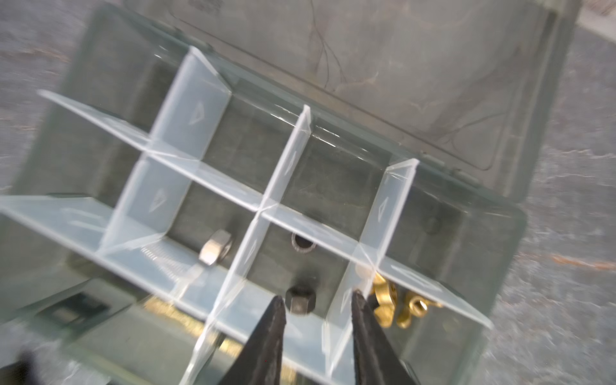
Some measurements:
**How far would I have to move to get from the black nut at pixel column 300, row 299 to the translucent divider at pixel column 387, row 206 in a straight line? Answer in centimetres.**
roughly 8.7 cm

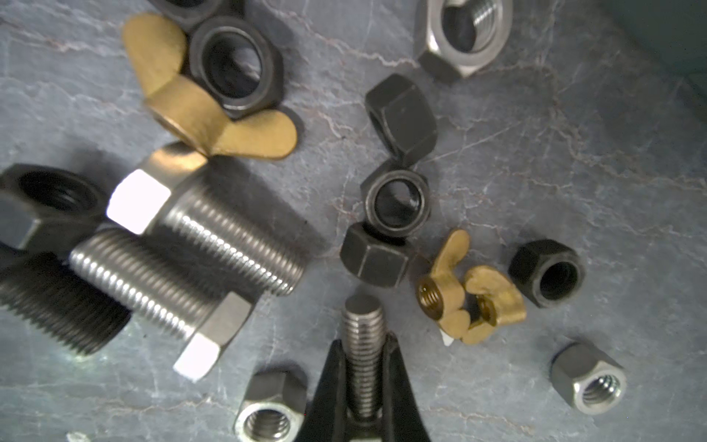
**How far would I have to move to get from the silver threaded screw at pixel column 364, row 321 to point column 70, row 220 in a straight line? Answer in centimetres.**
roughly 8.5 cm

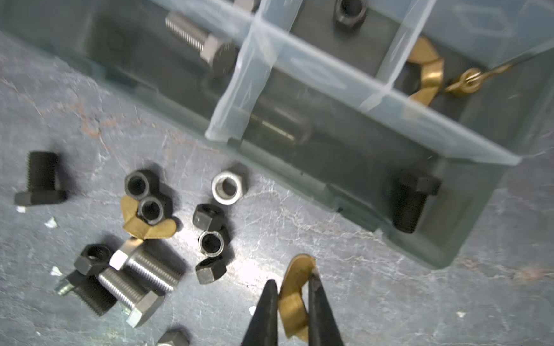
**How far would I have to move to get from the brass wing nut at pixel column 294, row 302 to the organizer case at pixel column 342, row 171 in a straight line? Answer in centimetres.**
roughly 10.3 cm

